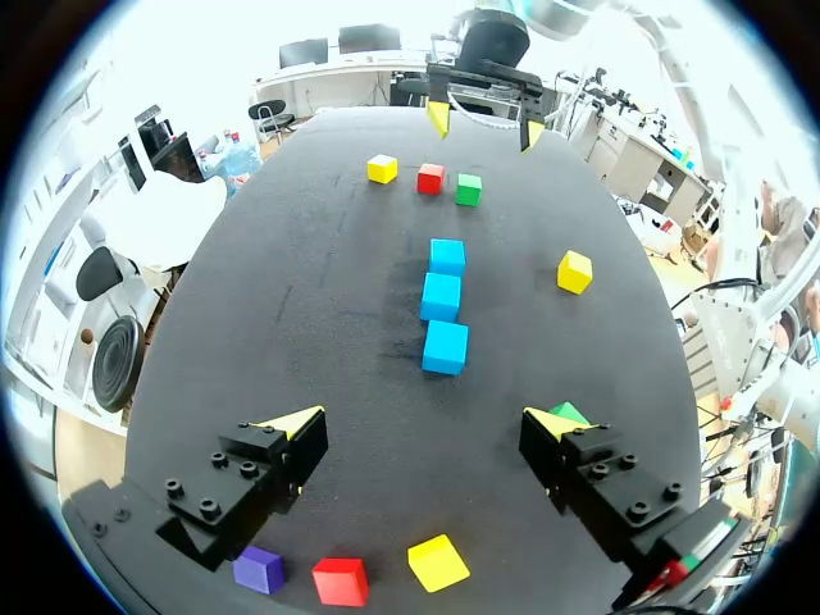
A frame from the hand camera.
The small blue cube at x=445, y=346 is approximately 0.030 metres in width.
